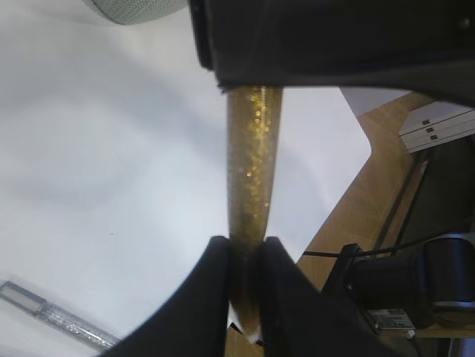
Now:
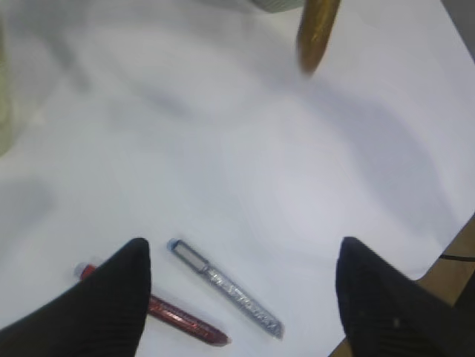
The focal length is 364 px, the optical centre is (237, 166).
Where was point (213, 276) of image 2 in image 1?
[50, 316]
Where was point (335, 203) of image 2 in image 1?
[196, 218]
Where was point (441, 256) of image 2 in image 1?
[305, 253]
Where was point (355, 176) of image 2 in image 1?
[217, 189]
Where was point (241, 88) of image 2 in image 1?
[86, 107]
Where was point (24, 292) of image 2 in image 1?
out of view
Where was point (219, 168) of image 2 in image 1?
[59, 195]
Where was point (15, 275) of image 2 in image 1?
out of view
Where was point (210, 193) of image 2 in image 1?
[48, 223]
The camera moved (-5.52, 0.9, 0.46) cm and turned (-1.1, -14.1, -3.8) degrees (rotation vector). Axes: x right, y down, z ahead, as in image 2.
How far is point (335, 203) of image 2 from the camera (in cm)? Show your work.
Match in image 1: (196, 218)
Lens distortion: small
Without the rotation = (196, 218) rotated by (1.1, 14.1, 3.8) degrees = (283, 211)
Shift in x = 283 − 335 = -52 px
Pixels from centre = 283 − 237 = 46 px
Depth = (focal length × move right − pixels from centre × move ahead) / shift = (364 × (-5.52) − 46 × 0.46) / (-52) = (-2009.28 − 21.16) / (-52) = -2030.44 / (-52) = 39.0 cm
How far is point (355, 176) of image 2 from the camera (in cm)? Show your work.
Match in image 1: (217, 189)
Lens distortion: small
Without the rotation = (217, 189) rotated by (1.1, 14.1, 3.8) degrees = (306, 184)
Shift in x = 306 − 355 = -49 px
Pixels from centre = 306 − 237 = 69 px
Depth = (focal length × move right − pixels from centre × move ahead) / shift = (364 × (-5.52) − 69 × 0.46) / (-49) = (-2009.28 − 31.74) / (-49) = -2041.02 / (-49) = 41.7 cm
